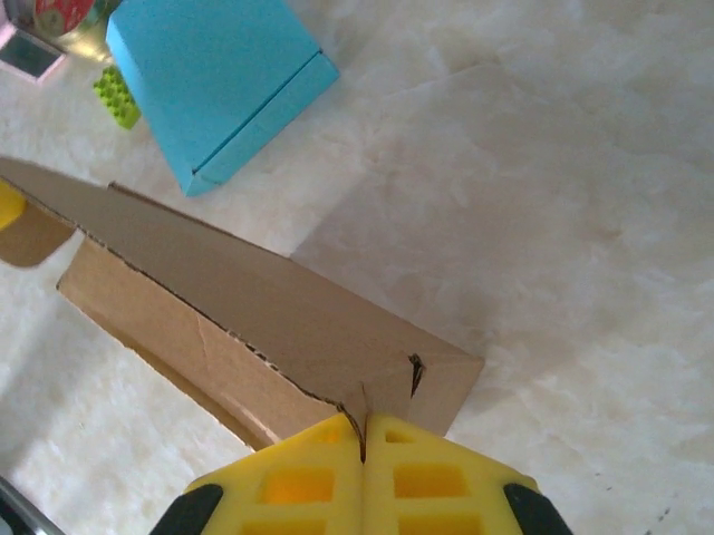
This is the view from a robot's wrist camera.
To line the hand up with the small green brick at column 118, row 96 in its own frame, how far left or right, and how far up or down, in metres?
left 0.217 metres, up 0.045 metres
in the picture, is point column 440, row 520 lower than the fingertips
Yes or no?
yes
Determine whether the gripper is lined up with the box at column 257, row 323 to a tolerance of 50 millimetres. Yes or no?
yes
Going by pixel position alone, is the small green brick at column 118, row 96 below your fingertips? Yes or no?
no
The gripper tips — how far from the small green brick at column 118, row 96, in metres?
0.423 metres
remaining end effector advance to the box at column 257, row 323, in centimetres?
2.0 centimetres
